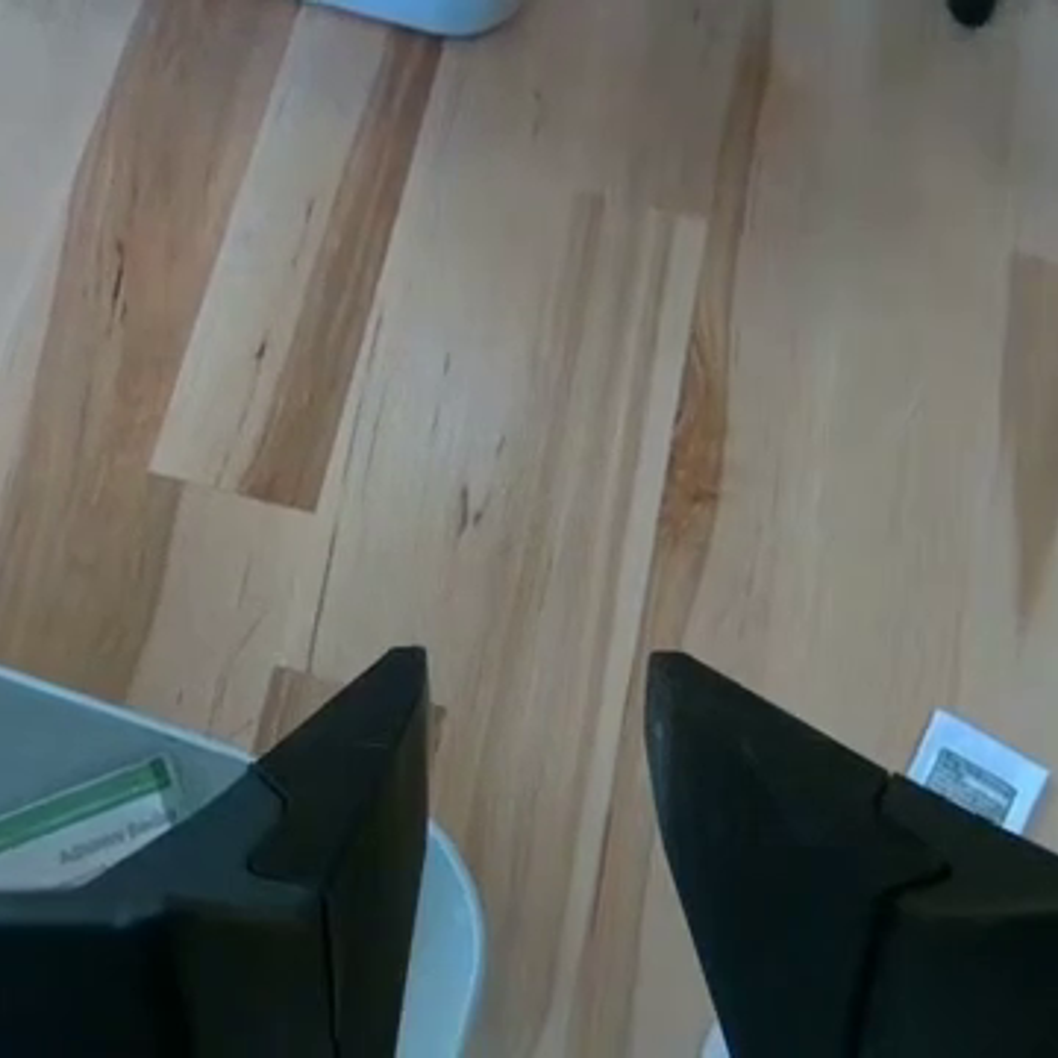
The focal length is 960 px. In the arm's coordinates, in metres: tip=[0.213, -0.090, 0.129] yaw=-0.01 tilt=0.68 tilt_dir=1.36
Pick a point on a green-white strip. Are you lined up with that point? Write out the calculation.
Green-white strip: at (22, 839)
Where the gripper would land if it went straight down: (421, 780)
Gap right in the picture ≈ -0.091 m
Gap up in the picture ≈ -0.015 m
Picture right, in the arm's axes = (cos(yaw), sin(yaw)) = (cos(-0.01), sin(-0.01)) = (1.000, -0.010)
Picture up, in the arm's axes = (-sin(yaw), cos(yaw)) = (0.010, 1.000)
Move = gap right * picture right + gap up * picture up = -0.091 * (1.000, -0.010) + (-0.015) * (0.010, 1.000) = (-0.091, -0.014) m
New position = tip + move = (0.213, -0.090) + (-0.091, -0.014) = (0.122, -0.104) m
Distance to move = sqrt((-0.091)^2 + (-0.014)^2) = 0.092 m
Lined up (within 0.02 m)? 0.092 >= 0.02, so no
